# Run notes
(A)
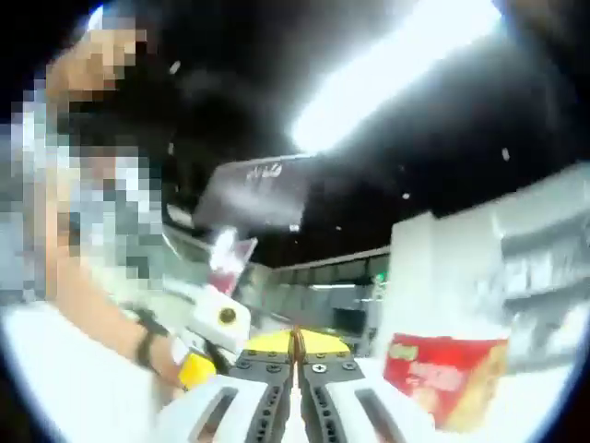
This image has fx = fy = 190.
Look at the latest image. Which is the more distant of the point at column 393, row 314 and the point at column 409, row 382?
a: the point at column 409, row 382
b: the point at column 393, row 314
b
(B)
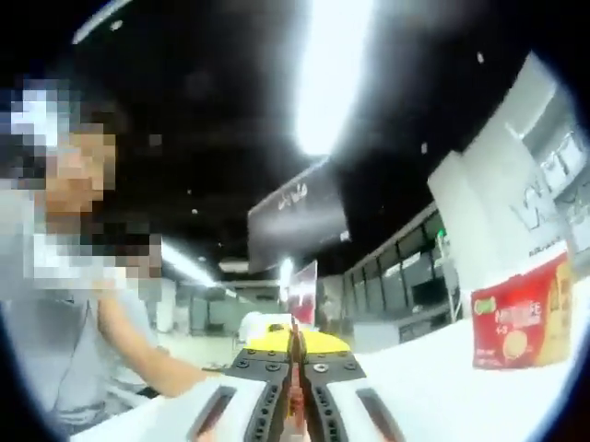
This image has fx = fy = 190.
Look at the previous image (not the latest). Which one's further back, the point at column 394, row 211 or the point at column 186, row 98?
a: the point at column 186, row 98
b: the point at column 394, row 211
b
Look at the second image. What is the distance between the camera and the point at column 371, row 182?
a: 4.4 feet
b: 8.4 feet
b
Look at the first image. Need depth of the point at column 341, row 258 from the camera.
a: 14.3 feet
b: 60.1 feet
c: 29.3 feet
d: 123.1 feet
a
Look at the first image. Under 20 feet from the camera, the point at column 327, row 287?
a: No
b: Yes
b
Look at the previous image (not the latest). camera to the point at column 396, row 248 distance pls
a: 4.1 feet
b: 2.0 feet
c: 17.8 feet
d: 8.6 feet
d
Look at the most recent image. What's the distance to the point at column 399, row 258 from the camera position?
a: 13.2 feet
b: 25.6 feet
a
